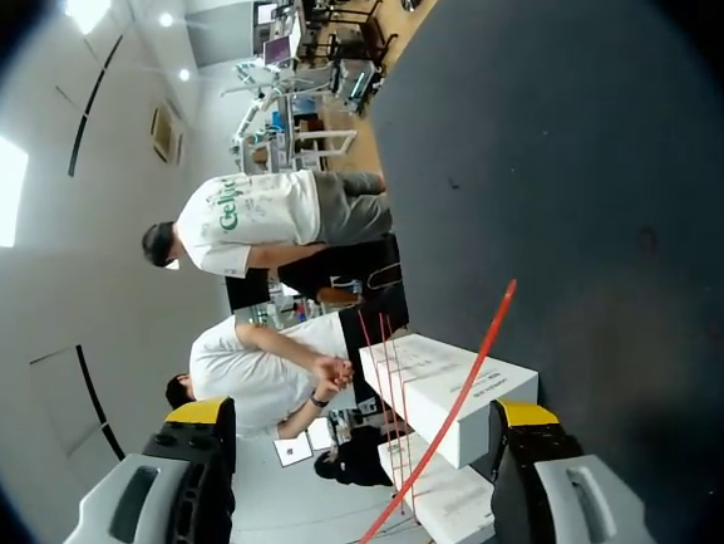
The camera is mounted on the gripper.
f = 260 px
What's the depth to the boxes @ column 423, row 362? Tell me briefly.
The boxes @ column 423, row 362 has a depth from the camera of 0.32 m.

Pixel column 532, row 415 closer than 0.2 m to the lens?
yes

What's the straight distance from pixel column 244, row 87 over to the boxes @ column 423, row 362? Tell me briefly.
The distance separating pixel column 244, row 87 and the boxes @ column 423, row 362 is roughly 2.94 m.

From this vantage point, how far off is pixel column 321, row 439? Tell me briefly.
The depth of pixel column 321, row 439 is 2.28 m.

What's the camera's distance to pixel column 267, row 474? Tell me briefly.
Looking through the camera, pixel column 267, row 474 is about 2.70 m away.

What's the camera's distance to pixel column 537, row 94? Tell me briefly.
From the lens, pixel column 537, row 94 is about 0.15 m away.

What is the depth value of pixel column 244, row 87? Tell me briefly.
From the lens, pixel column 244, row 87 is about 2.03 m away.

Along the viewing direction, how far away is pixel column 380, row 68? Tell me briefly.
The depth of pixel column 380, row 68 is 1.81 m.

